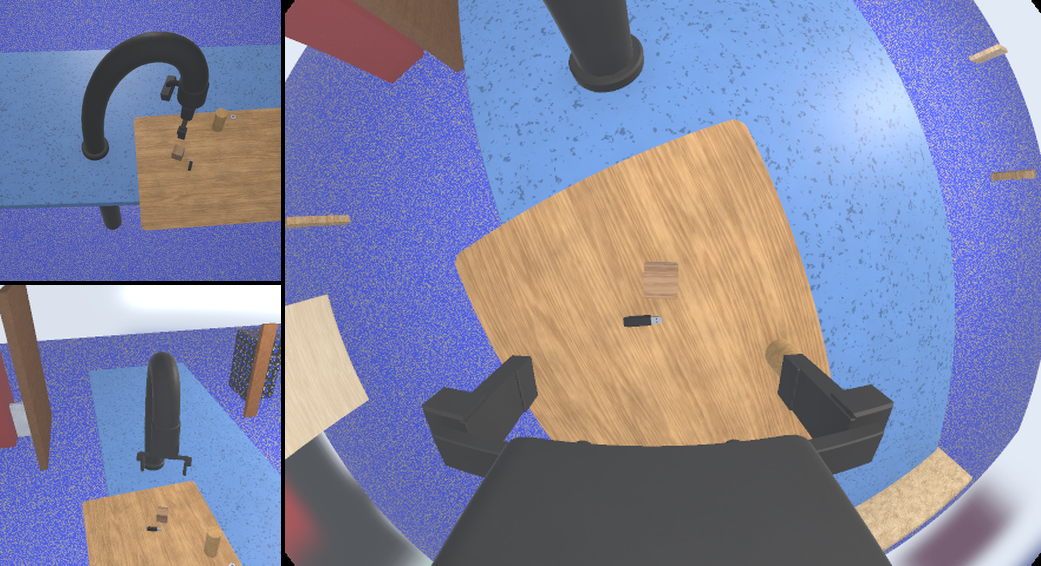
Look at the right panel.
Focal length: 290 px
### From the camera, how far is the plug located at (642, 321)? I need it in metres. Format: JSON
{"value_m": 0.32}

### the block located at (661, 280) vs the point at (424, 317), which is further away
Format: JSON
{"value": "point at (424, 317)"}

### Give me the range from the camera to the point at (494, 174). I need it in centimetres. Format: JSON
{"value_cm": 30}

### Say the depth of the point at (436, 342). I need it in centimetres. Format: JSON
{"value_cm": 111}

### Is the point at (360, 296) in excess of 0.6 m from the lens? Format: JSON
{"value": true}

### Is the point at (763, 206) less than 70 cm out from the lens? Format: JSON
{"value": true}

